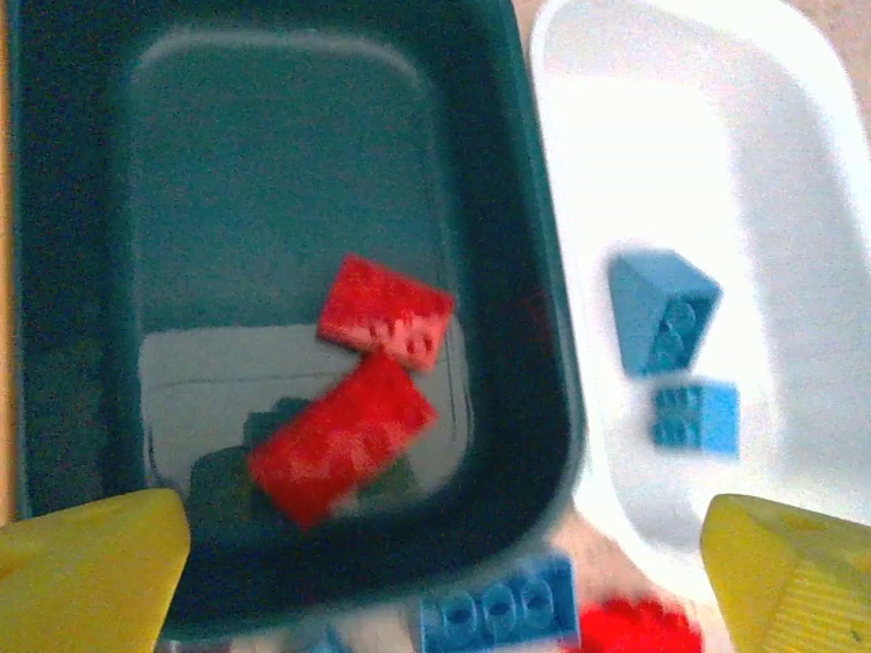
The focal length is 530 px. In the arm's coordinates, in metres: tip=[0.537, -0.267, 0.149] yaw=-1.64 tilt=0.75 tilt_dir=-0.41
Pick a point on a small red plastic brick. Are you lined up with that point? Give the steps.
Small red plastic brick: pixel (351, 431)
Going straight down, the gripper lands at: (356, 481)
Offset right in the picture ≈ -0.003 m
Offset up in the picture ≈ 0.018 m
Picture right, in the arm's axes = (cos(yaw), sin(yaw)) = (cos(-1.64), sin(-1.64)) = (-0.069, -0.998)
Picture up, in the arm's axes = (-sin(yaw), cos(yaw)) = (0.998, -0.069)
Move = offset right × picture right + offset up × picture up = -0.003 × (-0.069, -0.998) + 0.018 × (0.998, -0.069) = (0.018, 0.002) m
Target = tip + move = (0.537, -0.267) + (0.018, 0.002) = (0.555, -0.265) m
Length of the move = √(0.018² + 0.002²) = 0.018 m
Lined up (within 0.02 m)? 0.018 < 0.02, so yes
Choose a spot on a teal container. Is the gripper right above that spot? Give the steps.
Teal container: pixel (212, 148)
Going straight down, the gripper lands at: (356, 481)
Offset right in the picture ≈ -0.063 m
Offset up in the picture ≈ 0.134 m
Picture right, in the arm's axes = (cos(yaw), sin(yaw)) = (cos(-1.64), sin(-1.64)) = (-0.069, -0.998)
Picture up, in the arm's axes = (-sin(yaw), cos(yaw)) = (0.998, -0.069)
Move = offset right × picture right + offset up × picture up = -0.063 × (-0.069, -0.998) + 0.134 × (0.998, -0.069) = (0.138, 0.054) m
Target = tip + move = (0.537, -0.267) + (0.138, 0.054) = (0.675, -0.213) m
Length of the move = √(0.138² + 0.054²) = 0.148 m
Lined up (within 0.02 m)? 0.148 ≥ 0.02, so no
